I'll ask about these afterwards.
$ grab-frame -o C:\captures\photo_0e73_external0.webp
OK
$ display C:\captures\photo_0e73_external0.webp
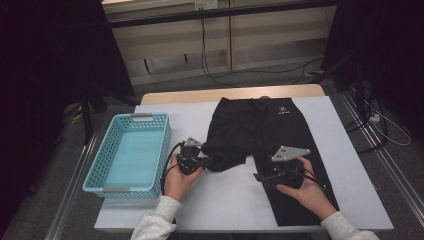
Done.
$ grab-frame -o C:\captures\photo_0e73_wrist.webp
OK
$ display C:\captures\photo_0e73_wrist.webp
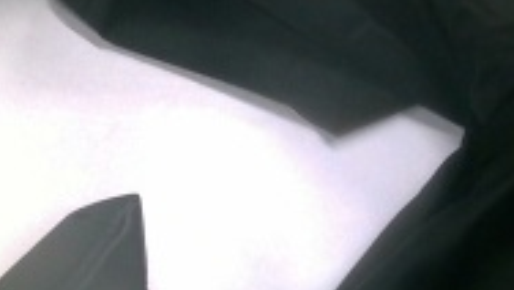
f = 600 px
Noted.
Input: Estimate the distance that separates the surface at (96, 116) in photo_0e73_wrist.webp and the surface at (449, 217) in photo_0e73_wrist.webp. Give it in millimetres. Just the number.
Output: 106
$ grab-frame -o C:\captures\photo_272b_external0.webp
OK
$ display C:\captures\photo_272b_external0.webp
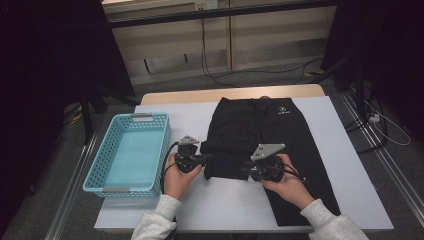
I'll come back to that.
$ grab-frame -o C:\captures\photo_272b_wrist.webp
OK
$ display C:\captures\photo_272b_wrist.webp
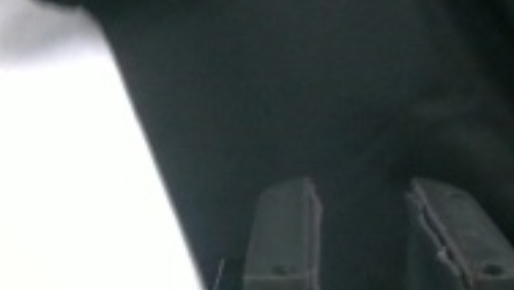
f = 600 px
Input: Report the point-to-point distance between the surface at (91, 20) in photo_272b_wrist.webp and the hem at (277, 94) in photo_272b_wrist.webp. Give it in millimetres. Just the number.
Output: 70
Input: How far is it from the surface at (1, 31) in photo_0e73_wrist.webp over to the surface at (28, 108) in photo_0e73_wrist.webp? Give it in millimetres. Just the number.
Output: 40
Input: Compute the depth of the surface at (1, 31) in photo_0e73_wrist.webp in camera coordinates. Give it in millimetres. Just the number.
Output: 210
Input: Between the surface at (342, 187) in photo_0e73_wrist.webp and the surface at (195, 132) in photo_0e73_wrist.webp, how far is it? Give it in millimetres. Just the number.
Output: 46
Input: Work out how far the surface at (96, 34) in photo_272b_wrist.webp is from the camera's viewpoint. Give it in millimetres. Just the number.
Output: 184
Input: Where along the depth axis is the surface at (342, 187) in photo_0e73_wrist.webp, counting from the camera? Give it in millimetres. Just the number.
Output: 158
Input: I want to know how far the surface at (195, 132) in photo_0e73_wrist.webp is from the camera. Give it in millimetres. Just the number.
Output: 174
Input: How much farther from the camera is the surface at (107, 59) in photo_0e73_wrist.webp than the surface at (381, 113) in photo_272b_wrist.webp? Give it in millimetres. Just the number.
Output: 61
